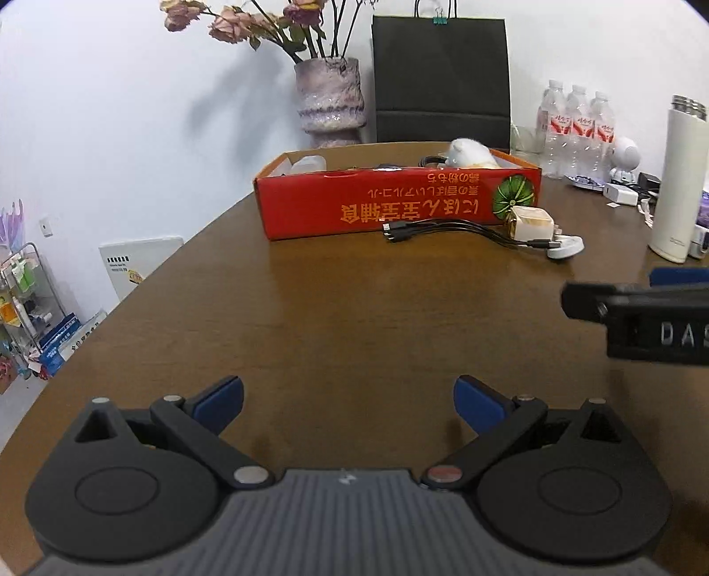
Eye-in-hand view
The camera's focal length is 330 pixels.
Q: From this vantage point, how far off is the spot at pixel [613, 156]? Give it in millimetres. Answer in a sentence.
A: The spot at pixel [613, 156] has a depth from the camera of 523 millimetres.
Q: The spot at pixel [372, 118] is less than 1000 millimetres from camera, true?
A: yes
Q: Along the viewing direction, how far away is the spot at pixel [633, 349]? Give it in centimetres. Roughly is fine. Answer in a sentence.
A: The z-distance from the camera to the spot at pixel [633, 349] is 10 centimetres.
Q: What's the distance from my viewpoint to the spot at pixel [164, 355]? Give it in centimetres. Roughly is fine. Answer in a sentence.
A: The spot at pixel [164, 355] has a depth from the camera of 21 centimetres.
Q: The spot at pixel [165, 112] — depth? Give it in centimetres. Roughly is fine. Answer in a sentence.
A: Looking through the camera, the spot at pixel [165, 112] is about 67 centimetres away.
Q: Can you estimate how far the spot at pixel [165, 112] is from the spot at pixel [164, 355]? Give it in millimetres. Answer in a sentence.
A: As the crow flies, the spot at pixel [164, 355] to the spot at pixel [165, 112] is 782 millimetres.
